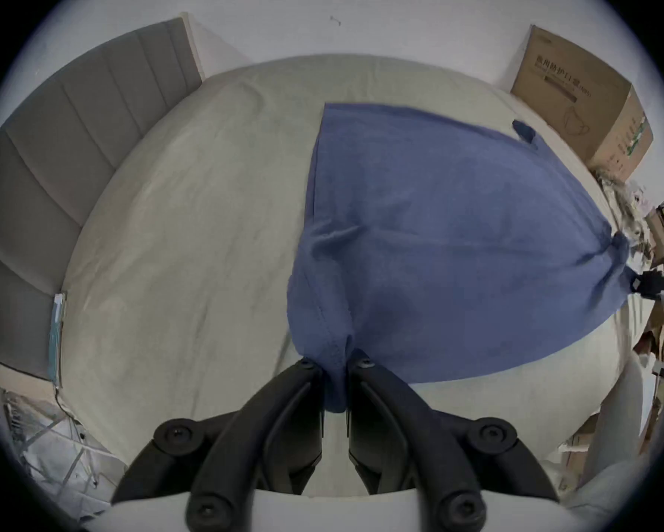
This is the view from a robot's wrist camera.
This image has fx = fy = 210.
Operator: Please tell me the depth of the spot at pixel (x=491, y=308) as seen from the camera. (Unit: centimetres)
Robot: The spot at pixel (x=491, y=308) lies at roughly 14.4 centimetres from the camera.
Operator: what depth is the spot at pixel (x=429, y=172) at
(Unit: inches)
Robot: The spot at pixel (x=429, y=172) is at a depth of 8.3 inches.
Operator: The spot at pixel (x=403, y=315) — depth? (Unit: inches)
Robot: The distance between the lens and the spot at pixel (x=403, y=315) is 5.8 inches.
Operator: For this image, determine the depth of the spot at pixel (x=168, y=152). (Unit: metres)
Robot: The camera sees the spot at pixel (x=168, y=152) at a depth of 0.286 metres.
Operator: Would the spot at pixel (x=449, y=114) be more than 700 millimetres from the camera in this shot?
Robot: No
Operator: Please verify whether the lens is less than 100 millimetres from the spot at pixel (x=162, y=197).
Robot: No
